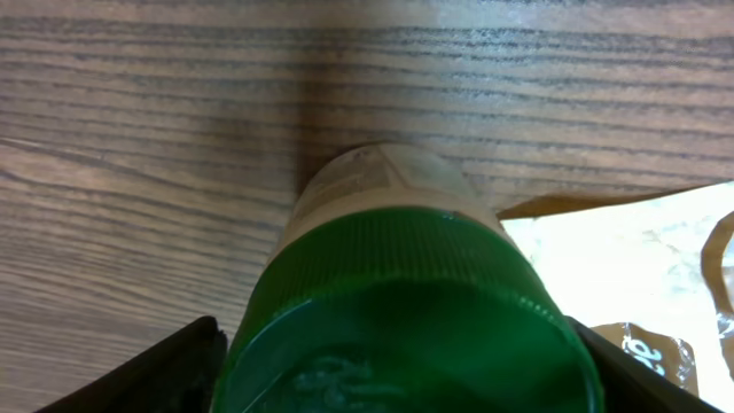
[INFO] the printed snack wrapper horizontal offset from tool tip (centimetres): right 9.5
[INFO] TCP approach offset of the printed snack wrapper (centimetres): 3.9
